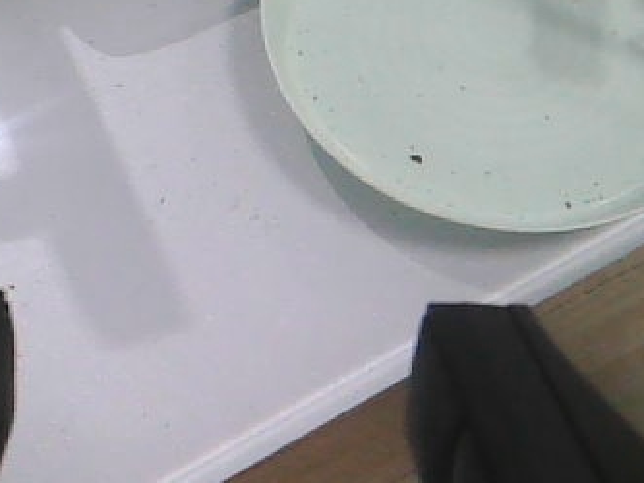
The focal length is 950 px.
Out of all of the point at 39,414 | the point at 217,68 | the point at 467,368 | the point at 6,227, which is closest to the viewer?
the point at 467,368

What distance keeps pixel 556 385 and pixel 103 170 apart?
0.277m

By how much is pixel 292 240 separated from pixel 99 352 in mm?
79

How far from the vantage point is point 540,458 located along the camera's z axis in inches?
3.50

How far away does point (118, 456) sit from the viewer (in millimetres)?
318

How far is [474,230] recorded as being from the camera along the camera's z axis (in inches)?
13.81

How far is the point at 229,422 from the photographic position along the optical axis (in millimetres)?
324

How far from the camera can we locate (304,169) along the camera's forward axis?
35.6cm

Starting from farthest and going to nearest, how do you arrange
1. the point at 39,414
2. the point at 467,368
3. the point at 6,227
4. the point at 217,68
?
1. the point at 217,68
2. the point at 6,227
3. the point at 39,414
4. the point at 467,368

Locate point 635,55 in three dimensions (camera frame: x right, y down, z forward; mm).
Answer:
(118, -71, 370)

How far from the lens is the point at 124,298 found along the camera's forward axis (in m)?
0.336

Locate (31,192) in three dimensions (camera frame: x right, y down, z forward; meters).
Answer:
(-0.109, -0.018, 0.349)

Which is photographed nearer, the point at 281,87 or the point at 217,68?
the point at 281,87

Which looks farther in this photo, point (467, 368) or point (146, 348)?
point (146, 348)

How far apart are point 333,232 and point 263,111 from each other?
0.056 m

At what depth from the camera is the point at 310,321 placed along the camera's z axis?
337mm

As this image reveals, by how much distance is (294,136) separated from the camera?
0.361 metres

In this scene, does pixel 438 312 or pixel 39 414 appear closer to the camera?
pixel 438 312

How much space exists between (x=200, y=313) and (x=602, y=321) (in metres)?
0.910

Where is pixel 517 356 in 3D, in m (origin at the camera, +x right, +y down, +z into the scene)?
(0.020, 0.012, 0.104)

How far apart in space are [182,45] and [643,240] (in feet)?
0.610

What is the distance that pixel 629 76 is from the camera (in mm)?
366

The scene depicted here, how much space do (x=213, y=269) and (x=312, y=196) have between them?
0.046 m
